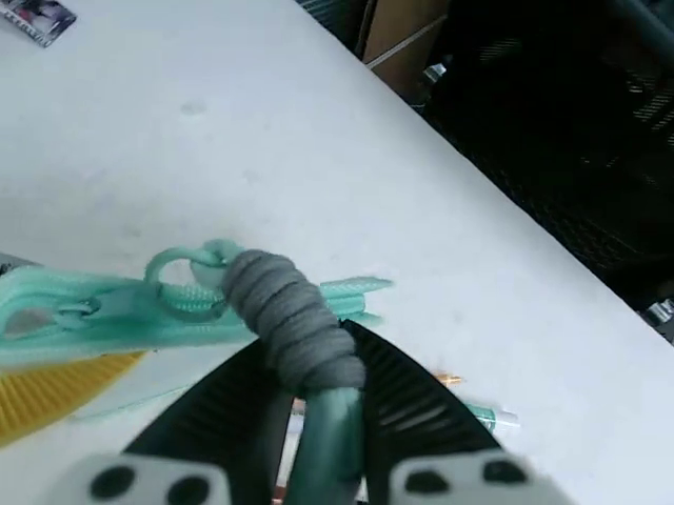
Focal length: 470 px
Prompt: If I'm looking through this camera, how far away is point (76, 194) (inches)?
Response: I'd say 14.8 in.

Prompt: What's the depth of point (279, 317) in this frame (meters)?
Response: The depth is 0.114 m.

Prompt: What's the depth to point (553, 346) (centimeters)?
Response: 44.9 cm or so.

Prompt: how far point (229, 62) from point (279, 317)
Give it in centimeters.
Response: I'd say 45.2 cm.

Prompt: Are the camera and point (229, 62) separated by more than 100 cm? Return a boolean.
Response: False

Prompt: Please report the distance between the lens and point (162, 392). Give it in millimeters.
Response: 327 mm.

